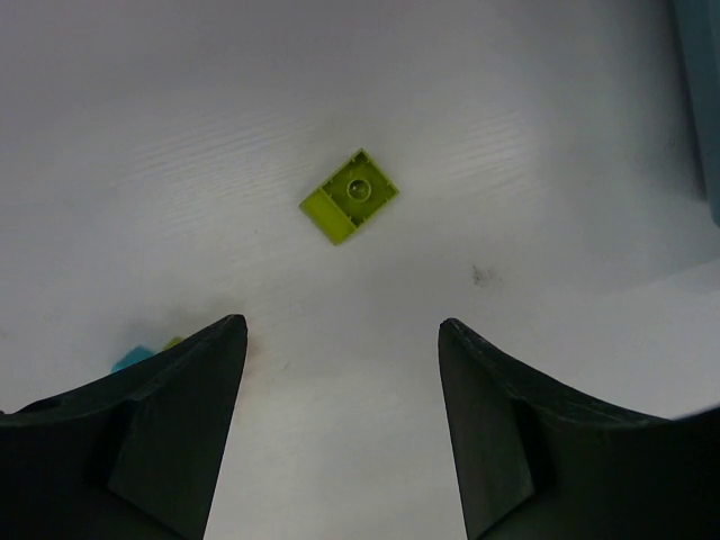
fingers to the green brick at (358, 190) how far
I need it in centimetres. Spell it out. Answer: twelve centimetres
